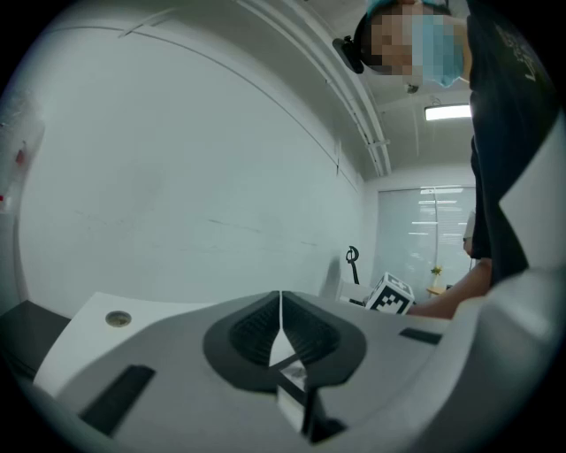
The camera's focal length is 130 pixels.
> Report the depth value at the surface at <296, 233>.
(A) 225 centimeters
(B) 52 centimeters
(C) 109 centimeters
(D) 25 centimeters
(C)
> I want to know how far the surface at <376, 173> is from the camera.
(A) 238 centimeters
(B) 1185 centimeters
(C) 407 centimeters
(D) 694 centimeters
(A)
> How far away does the surface at <309, 116> sit from the point where this was shot?
(A) 39 centimeters
(B) 22 centimeters
(C) 126 centimeters
(D) 70 centimeters
(C)
> In this picture, how far from the camera is the surface at <264, 253>?
(A) 88 centimeters
(B) 54 centimeters
(A)
> In this image, is the surface at <233, 195> over 100 centimeters away from the camera?
(A) No
(B) Yes
(A)
> Could you work out the distance between the surface at <376, 173> and the surface at <296, 233>?
(A) 71 centimeters
(B) 256 centimeters
(C) 38 centimeters
(D) 135 centimeters
(B)
